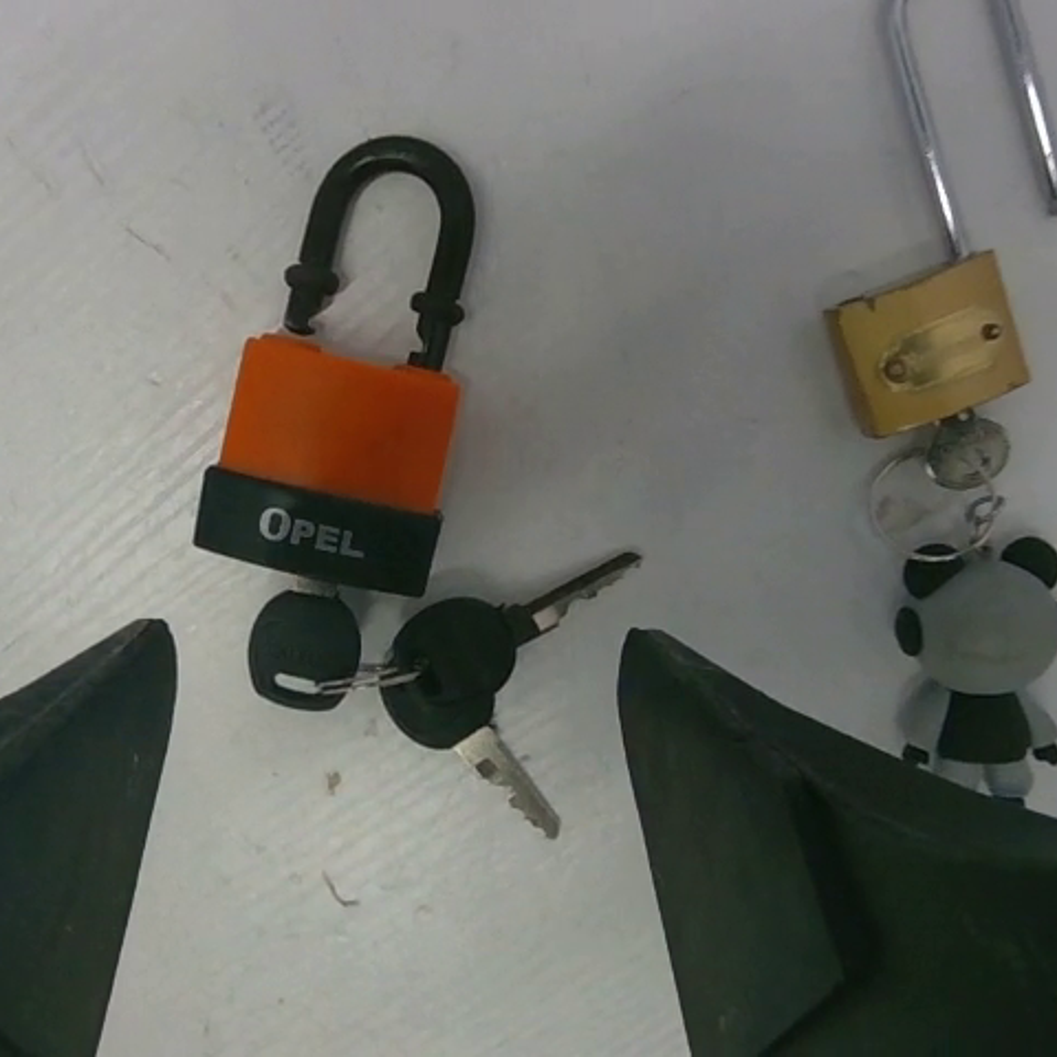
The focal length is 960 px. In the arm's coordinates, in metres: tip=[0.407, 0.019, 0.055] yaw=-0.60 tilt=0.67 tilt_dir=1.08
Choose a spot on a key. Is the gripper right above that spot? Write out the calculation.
Key: at (307, 637)
Spot straight below the gripper: (411, 588)
Offset right in the picture ≈ -0.022 m
Offset up in the picture ≈ -0.012 m
Picture right, in the arm's axes = (cos(yaw), sin(yaw)) = (cos(-0.60), sin(-0.60)) = (0.825, -0.565)
Picture up, in the arm's axes = (-sin(yaw), cos(yaw)) = (0.565, 0.825)
Move = offset right × picture right + offset up × picture up = -0.022 × (0.825, -0.565) + (-0.012) × (0.565, 0.825) = (-0.025, 0.003) m
New position = tip + move = (0.407, 0.019) + (-0.025, 0.003) = (0.382, 0.022) m
Distance to move = √((-0.025)² + 0.003²) = 0.025 m
Lined up (within 0.02 m)? 0.025 ≥ 0.02, so no
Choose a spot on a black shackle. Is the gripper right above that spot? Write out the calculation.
Black shackle: at (384, 155)
Spot straight below the gripper: (411, 588)
Offset right in the picture ≈ -0.007 m
Offset up in the picture ≈ 0.080 m
Picture right, in the arm's axes = (cos(yaw), sin(yaw)) = (cos(-0.60), sin(-0.60)) = (0.825, -0.565)
Picture up, in the arm's axes = (-sin(yaw), cos(yaw)) = (0.565, 0.825)
Move = offset right × picture right + offset up × picture up = -0.007 × (0.825, -0.565) + 0.080 × (0.565, 0.825) = (0.039, 0.070) m
New position = tip + move = (0.407, 0.019) + (0.039, 0.070) = (0.446, 0.089) m
Distance to move = √(0.039² + 0.070²) = 0.080 m
Lined up (within 0.02 m)? 0.080 ≥ 0.02, so no
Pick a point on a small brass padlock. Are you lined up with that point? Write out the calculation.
Small brass padlock: at (930, 351)
Spot straight below the gripper: (411, 588)
Offset right in the picture ≈ 0.095 m
Offset up in the picture ≈ 0.044 m
Picture right, in the arm's axes = (cos(yaw), sin(yaw)) = (cos(-0.60), sin(-0.60)) = (0.825, -0.565)
Picture up, in the arm's axes = (-sin(yaw), cos(yaw)) = (0.565, 0.825)
Move = offset right × picture right + offset up × picture up = 0.095 × (0.825, -0.565) + 0.044 × (0.565, 0.825) = (0.103, -0.017) m
New position = tip + move = (0.407, 0.019) + (0.103, -0.017) = (0.510, 0.002) m
Distance to move = √(0.103² + (-0.017)²) = 0.104 m
Lined up (within 0.02 m)? 0.104 ≥ 0.02, so no
